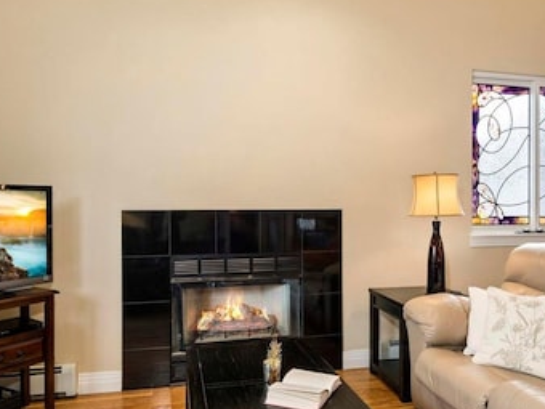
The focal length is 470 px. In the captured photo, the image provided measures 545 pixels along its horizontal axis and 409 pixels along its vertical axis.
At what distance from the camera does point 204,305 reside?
3204 mm

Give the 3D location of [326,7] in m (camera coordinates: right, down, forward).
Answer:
(0.39, -1.39, 3.37)

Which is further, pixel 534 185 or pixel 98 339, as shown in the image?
pixel 534 185

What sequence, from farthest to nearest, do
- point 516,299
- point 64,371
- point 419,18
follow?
point 419,18 → point 64,371 → point 516,299

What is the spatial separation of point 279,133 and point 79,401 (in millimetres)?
2115

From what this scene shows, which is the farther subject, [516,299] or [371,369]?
[371,369]

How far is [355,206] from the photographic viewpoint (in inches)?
133

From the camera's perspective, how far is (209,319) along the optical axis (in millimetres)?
3197

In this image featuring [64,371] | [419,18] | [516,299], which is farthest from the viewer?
[419,18]

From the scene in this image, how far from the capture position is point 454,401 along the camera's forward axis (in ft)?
6.63

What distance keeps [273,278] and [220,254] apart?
0.40m

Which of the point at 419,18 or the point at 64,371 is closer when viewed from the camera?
the point at 64,371

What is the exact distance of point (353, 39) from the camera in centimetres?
341

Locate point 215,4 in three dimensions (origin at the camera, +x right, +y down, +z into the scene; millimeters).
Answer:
(-363, -1325, 3230)

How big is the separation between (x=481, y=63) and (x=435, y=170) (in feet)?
3.08

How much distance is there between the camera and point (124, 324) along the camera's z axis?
10.1ft

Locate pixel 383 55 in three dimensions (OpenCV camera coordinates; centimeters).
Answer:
(83, -109, 346)

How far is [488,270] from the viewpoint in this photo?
142 inches

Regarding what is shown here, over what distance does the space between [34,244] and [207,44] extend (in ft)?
5.39

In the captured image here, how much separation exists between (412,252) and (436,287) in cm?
56

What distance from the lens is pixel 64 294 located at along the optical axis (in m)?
3.04

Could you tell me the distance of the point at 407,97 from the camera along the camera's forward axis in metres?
3.49

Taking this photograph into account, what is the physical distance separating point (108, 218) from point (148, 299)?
0.57 m
